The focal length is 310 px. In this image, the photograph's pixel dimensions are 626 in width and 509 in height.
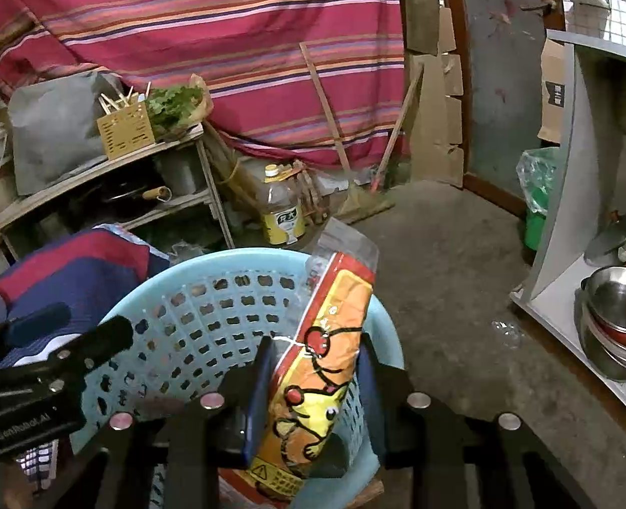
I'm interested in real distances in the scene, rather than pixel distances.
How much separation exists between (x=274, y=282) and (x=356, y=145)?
3.987 ft

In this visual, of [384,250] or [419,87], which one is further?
[419,87]

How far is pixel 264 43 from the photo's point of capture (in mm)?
1022

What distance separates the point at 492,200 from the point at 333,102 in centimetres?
87.9

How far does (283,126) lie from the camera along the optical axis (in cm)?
122.3

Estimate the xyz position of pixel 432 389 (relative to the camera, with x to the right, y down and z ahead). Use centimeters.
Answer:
(29.0, 32.5, 65.6)

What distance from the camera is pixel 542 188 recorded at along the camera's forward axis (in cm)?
63.4

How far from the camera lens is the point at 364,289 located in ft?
0.40

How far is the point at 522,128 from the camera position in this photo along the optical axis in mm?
991

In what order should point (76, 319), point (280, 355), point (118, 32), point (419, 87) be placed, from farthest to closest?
point (419, 87), point (118, 32), point (76, 319), point (280, 355)

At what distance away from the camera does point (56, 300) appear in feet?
0.91

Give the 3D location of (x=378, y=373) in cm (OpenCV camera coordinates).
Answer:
(2.0, 3.7, 9.0)

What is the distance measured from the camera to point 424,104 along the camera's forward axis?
135.3cm

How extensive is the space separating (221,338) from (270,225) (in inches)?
32.29

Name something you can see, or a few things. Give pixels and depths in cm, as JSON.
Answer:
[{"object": "orange snack packet", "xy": [323, 385], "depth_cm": 10.1}, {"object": "concrete floor", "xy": [453, 294], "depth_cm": 89.6}]

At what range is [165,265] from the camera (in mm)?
497

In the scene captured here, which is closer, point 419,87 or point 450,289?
point 450,289

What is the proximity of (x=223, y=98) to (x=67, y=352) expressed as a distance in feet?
3.95
